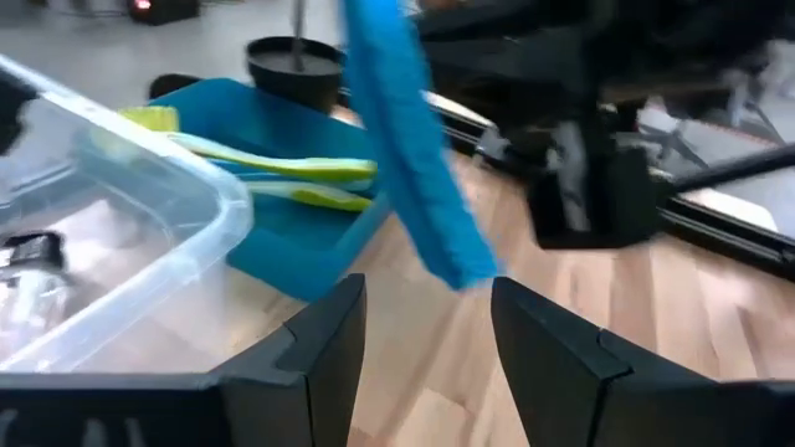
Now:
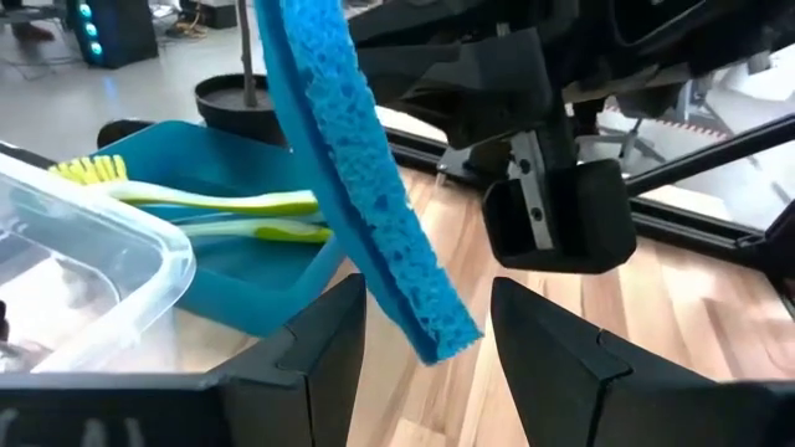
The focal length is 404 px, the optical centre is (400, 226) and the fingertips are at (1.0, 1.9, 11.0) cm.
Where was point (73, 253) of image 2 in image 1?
[137, 195]
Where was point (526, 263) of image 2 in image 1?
[560, 243]
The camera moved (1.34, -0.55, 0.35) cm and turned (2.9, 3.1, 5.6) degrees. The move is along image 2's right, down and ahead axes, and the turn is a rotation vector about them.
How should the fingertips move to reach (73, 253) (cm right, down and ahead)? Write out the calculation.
Match in image 1: (137, 195)
Lens distortion: small
With the camera's turn undone = (137, 195) rotated by (-2.9, -3.1, -5.6) degrees = (104, 243)
Parallax in x = 104 - 73 = 31 px
Pixels from centre = 104 - 400 = -296 px
Depth = (focal length × move right - pixels from centre × move ahead) / parallax = (404 × 1.34 - (-296) × 0.35) / 31 = (541.36 - (-103.6)) / 31 = 644.96 / 31 = 20.8 cm
Right of the camera ≈ -17.1 cm
Down from the camera ≈ 1.4 cm
Offset = (right, down, depth) - fingertips = (-17.1, 1.4, 20.8) - (1.0, 1.9, 11.0) = (-18.1, -0.5, 9.8) cm
Is that point where the fingertips would close? no
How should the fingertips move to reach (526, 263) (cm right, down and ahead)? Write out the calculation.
Match in image 1: (560, 243)
Lens distortion: small
With the camera's turn undone = (560, 243) rotated by (-2.9, -3.1, -5.6) degrees = (537, 249)
Parallax in y = 249 - 263 = -14 px
Pixels from centre = 249 - 226 = 23 px
Depth = (focal length × move down - pixels from centre × move ahead) / parallax = (404 × (-0.55) - 23 × 0.35) / (-14) = (-222.2 - 8.05) / (-14) = -230.25 / (-14) = 16.4 cm
Right of the camera = (x - centre x) × depth / focal length = (526 - 400) × 16.4 / 404 = 5.1 cm
Down from the camera = (y - centre y) × depth / focal length = (263 - 226) × 16.4 / 404 = 1.5 cm
Offset = (right, down, depth) - fingertips = (5.1, 1.5, 16.4) - (1.0, 1.9, 11.0) = (4.1, -0.4, 5.4) cm
Is that point where the fingertips would close? no
